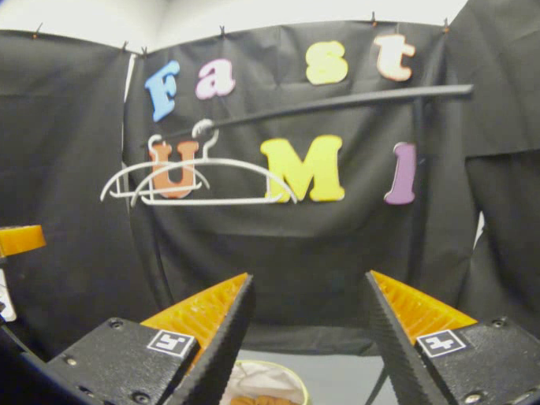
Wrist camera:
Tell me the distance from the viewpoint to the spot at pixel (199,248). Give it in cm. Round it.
Approximately 120 centimeters.

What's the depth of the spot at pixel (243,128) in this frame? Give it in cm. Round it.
Approximately 107 centimeters.

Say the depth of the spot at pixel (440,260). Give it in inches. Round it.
Looks like 37 inches.

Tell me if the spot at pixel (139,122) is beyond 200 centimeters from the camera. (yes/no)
no

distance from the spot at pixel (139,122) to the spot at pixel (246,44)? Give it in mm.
Approximately 717 millimeters.

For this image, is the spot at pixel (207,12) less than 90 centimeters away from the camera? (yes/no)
no

